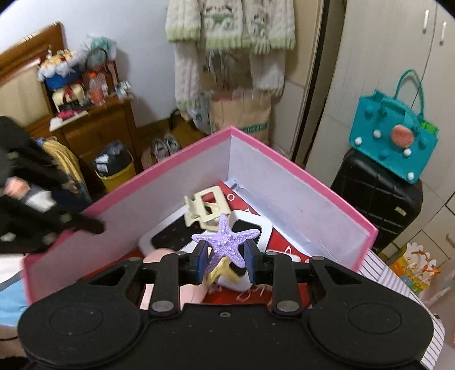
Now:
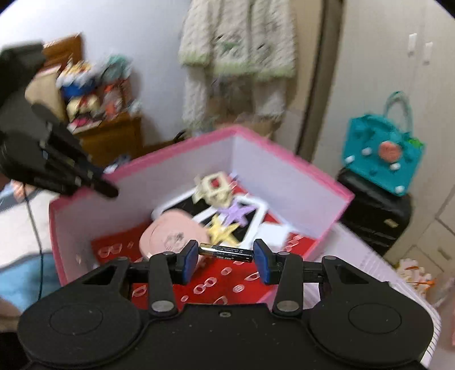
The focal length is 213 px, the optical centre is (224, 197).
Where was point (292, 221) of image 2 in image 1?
[300, 241]
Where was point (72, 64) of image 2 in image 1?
[52, 55]
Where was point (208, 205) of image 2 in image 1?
[203, 229]
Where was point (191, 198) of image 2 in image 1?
[183, 219]
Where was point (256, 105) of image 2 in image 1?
[253, 78]
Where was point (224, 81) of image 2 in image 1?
[220, 52]
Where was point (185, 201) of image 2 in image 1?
[176, 224]
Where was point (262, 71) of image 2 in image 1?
[259, 43]
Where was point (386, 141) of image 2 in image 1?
[399, 125]
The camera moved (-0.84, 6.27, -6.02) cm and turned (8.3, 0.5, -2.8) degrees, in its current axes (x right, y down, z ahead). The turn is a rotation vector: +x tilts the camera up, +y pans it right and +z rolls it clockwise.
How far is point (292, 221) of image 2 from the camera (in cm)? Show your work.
Match in image 1: (300, 241)
Lens distortion: too large to triangulate
Depth by eye: about 30.6 cm
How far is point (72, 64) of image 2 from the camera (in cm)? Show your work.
Match in image 1: (52, 55)
Lens distortion: too large to triangulate
Depth by eye: about 84.8 cm
